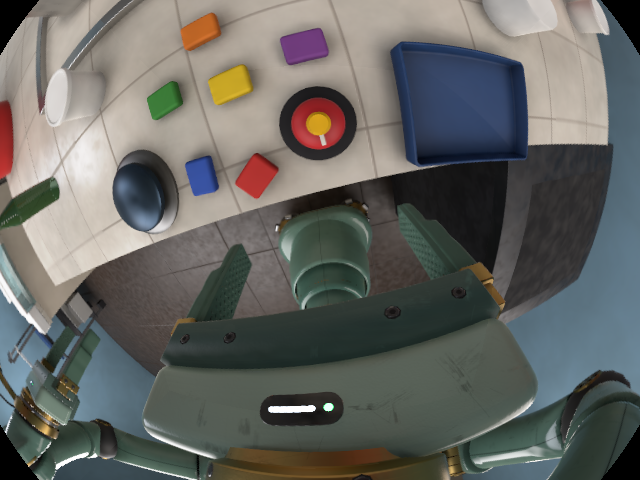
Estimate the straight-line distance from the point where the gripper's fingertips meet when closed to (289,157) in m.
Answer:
0.17

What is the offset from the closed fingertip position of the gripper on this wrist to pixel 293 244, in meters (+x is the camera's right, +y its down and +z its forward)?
(-0.121, 0.023, 0.859)

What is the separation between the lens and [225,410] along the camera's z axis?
1.57 inches

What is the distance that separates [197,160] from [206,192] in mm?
47

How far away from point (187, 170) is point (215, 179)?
4.4 centimetres

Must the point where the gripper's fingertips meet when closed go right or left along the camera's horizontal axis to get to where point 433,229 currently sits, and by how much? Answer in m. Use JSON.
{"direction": "right", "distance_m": 0.059}

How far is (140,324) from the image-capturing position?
6.197ft

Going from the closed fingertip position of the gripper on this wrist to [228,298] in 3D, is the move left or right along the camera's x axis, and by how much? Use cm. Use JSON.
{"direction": "left", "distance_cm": 5.3}

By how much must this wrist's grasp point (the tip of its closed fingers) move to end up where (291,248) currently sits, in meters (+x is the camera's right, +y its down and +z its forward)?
(-0.134, 0.042, 0.886)

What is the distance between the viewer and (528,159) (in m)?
0.26

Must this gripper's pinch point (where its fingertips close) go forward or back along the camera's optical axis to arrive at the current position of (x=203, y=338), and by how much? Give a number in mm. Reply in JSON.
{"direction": "back", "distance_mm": 89}

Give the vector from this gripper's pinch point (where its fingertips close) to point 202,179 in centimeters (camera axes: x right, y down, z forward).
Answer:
(-15.9, -8.0, 11.3)

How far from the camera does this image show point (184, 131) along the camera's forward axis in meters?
0.24

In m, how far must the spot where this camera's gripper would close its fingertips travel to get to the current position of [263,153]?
0.18

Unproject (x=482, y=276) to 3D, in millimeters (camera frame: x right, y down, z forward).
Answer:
(62, 14, 68)

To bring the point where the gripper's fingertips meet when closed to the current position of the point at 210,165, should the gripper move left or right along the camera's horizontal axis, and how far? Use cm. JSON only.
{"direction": "left", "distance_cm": 14.6}

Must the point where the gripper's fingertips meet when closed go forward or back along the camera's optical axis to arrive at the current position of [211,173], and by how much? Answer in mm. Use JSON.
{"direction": "forward", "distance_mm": 112}

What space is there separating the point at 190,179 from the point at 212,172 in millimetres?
35

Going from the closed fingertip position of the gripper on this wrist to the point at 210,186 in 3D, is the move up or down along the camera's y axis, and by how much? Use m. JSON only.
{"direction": "up", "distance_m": 0.070}

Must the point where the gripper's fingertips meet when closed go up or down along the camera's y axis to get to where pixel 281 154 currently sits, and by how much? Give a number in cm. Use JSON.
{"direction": "up", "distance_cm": 10.9}
